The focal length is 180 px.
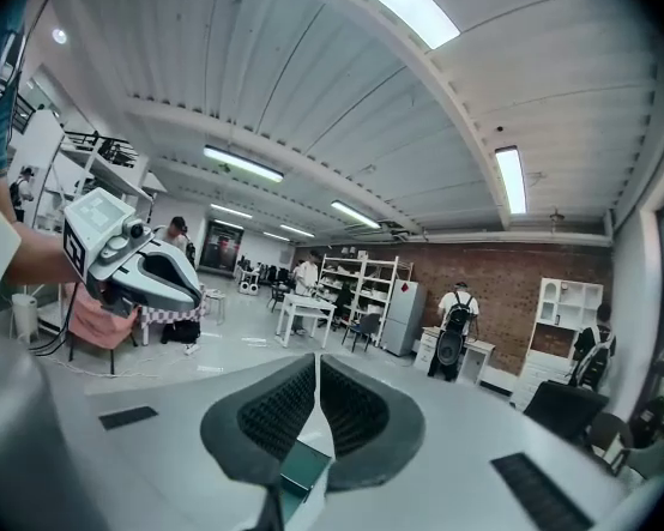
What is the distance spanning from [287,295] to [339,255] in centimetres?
338.0

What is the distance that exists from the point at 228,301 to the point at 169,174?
4092mm

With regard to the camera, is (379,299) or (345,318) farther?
(345,318)

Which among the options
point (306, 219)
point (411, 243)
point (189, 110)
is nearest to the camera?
point (189, 110)

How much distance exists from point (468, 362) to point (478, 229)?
8.941 feet

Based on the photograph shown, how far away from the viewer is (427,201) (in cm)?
324.4

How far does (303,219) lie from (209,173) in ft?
10.434

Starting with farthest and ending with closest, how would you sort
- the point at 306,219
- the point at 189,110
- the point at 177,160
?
the point at 306,219
the point at 177,160
the point at 189,110

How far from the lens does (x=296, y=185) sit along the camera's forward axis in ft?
12.185

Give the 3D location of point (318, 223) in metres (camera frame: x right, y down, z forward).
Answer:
(-0.452, -1.409, 5.972)

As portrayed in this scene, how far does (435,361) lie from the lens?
2745mm

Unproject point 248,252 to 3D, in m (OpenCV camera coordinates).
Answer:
(-2.847, -0.450, 5.814)

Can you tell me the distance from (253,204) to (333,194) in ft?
9.840

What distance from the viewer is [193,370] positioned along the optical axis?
5.086 ft

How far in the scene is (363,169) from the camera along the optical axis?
275.7 cm

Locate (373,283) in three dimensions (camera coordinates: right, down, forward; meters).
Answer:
(1.175, 0.510, 5.104)

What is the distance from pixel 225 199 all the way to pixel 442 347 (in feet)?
22.342

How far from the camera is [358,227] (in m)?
5.253

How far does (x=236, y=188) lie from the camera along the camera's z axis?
160.98 inches

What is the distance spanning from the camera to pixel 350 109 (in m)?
1.627

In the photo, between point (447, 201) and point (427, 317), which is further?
point (427, 317)

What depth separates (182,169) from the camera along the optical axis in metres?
3.241
